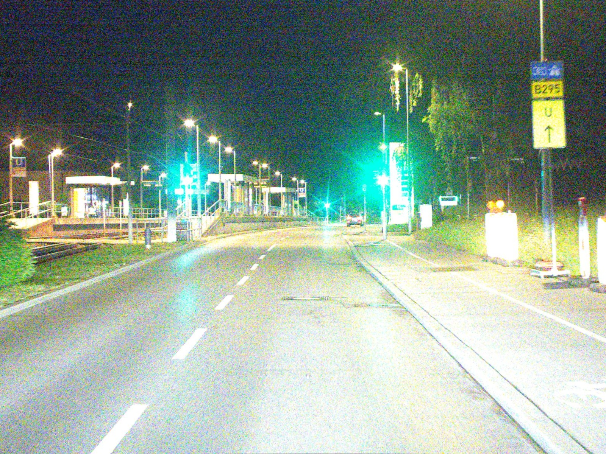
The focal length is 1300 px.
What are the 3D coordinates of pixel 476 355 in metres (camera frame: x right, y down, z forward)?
(1.72, 1.27, 12.85)

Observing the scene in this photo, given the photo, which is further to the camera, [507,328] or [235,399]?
[507,328]

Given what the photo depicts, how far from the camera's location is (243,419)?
9.56 metres

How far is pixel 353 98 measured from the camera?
7706 centimetres

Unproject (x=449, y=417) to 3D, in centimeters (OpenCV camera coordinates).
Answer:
(110, 142, 971)

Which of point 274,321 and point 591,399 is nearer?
point 591,399

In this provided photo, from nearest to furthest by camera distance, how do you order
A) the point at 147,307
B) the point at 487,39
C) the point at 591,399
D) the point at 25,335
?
the point at 591,399 → the point at 25,335 → the point at 147,307 → the point at 487,39

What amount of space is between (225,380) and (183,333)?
13.2ft

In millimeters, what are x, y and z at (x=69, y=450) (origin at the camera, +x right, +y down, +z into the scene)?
(-1497, 1421, 8330)

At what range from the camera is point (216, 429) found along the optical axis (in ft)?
29.9

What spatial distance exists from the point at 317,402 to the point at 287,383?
1.17m

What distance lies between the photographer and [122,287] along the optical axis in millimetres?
24984

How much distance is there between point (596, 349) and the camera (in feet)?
43.2

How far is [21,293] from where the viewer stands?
838 inches

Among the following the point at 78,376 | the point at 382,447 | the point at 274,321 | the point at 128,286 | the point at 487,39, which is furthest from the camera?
the point at 487,39

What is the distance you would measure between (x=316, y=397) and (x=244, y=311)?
28.4ft

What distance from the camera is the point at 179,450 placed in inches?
329

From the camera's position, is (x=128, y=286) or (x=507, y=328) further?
(x=128, y=286)

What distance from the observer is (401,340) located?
15361 mm

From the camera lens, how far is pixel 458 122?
6029cm

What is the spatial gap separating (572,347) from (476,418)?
396cm

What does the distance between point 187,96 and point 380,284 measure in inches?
901

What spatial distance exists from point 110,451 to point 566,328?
8.23m
